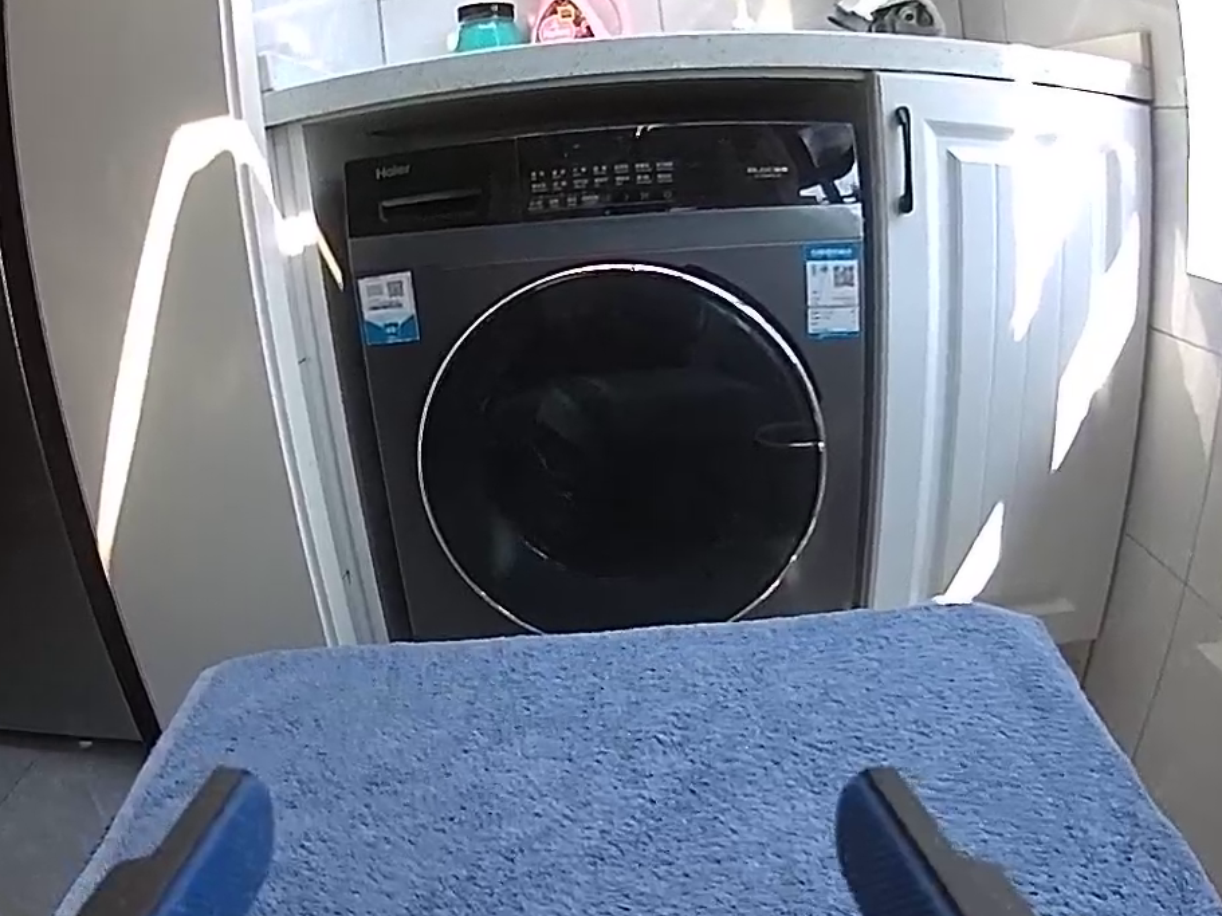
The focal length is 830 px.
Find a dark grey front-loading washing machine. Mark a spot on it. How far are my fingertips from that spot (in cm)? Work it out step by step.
Where the fingertips would meet: at (555, 764), depth: about 13.1 cm
Dark grey front-loading washing machine: at (616, 338), depth: about 88.9 cm
Ahead = object depth - fingertip depth = 88.9 - 13.1 = 75.8 cm
Right of the fingertips: about 6.6 cm
Down from the fingertips: about -26.8 cm
Total distance = sqrt(ahead^2 + right^2 + down^2) = sqrt(75.8^2 + 6.6^2 + (-26.8)^2) = 80.7 cm
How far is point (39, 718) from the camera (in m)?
1.216
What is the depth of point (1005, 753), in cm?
40.3
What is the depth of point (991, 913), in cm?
7.5
